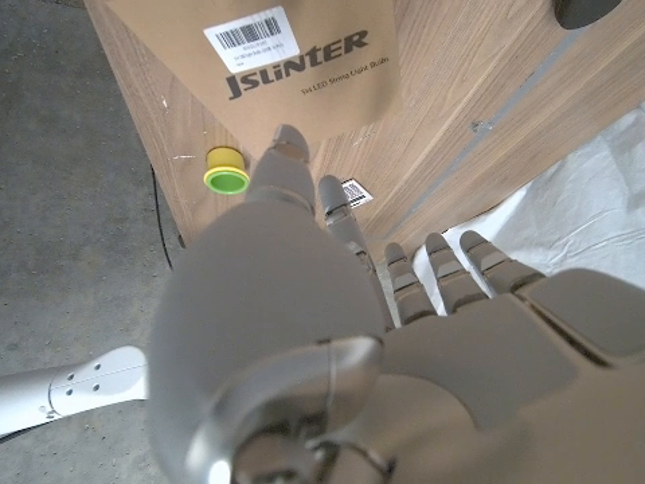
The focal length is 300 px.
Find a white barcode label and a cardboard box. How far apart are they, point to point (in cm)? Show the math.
White barcode label: at (253, 41), depth ≈ 18.4 cm
Cardboard box: at (282, 61), depth ≈ 19.9 cm
Offset in the image plane ≈ 1.4 cm
Depth offset = 19.9 - 18.4 = 1.5 cm
Straight-line distance = √(offset in the image plane² + depth offset²) = √(1.4² + 1.5²) = 2.1 cm
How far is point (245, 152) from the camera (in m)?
0.397
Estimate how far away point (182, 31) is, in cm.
17.2
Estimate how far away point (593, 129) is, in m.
0.546
